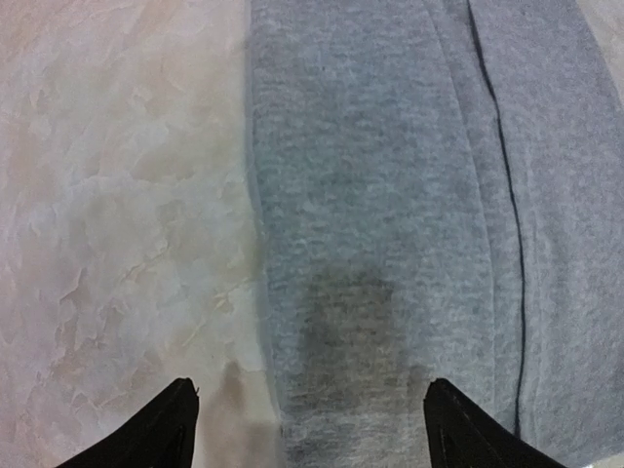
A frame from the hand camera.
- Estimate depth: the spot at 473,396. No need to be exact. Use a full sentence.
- Measured from the camera, the spot at 473,396 is 5 in away.
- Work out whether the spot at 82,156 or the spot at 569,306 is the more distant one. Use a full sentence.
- When the spot at 82,156 and the spot at 569,306 are compared by camera distance, the farther is the spot at 82,156.
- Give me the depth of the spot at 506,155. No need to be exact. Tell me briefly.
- The spot at 506,155 is at a depth of 5 in.
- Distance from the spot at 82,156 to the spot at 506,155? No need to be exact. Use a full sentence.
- The 3D distance between the spot at 506,155 and the spot at 82,156 comes to 9 in.
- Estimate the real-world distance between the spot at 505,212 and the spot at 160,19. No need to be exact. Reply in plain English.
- Straight-line distance, the spot at 505,212 to the spot at 160,19: 8 in.
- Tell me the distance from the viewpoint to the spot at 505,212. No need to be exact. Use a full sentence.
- From the lens, the spot at 505,212 is about 5 in away.
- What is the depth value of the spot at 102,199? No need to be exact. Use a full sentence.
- The camera is separated from the spot at 102,199 by 6 in.
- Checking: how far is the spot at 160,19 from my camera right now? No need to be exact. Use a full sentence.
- In camera coordinates, the spot at 160,19 has a depth of 6 in.
